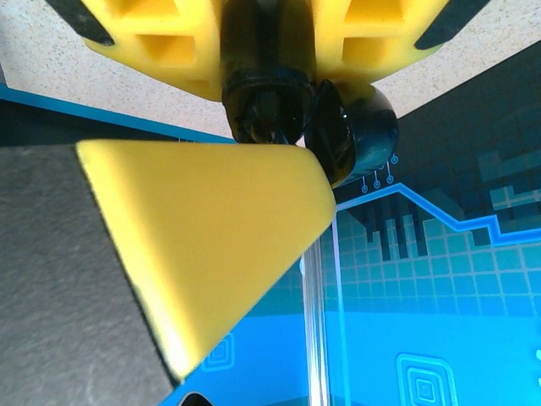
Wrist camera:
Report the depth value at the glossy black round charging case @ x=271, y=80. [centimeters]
6.2 centimeters

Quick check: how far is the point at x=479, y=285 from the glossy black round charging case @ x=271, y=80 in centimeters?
60.5 centimeters

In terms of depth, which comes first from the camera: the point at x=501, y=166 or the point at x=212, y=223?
The point at x=212, y=223

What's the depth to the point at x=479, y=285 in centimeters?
53.5 centimeters

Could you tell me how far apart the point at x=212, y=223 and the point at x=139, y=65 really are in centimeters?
4.2 centimeters

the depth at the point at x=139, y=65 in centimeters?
6.8 centimeters

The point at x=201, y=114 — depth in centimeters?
66.7 centimeters

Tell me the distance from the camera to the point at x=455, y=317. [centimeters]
56.3 centimeters

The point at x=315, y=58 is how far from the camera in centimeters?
6.7 centimeters

